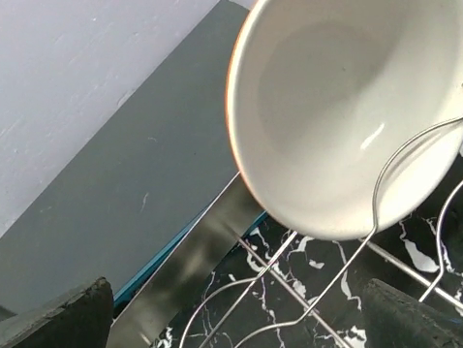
- TCP to the white bowl @ (354, 70) along tool axis (cm): 10.1
- lateral gap to the white bowl @ (354, 70) (cm; positive means right): 5.4
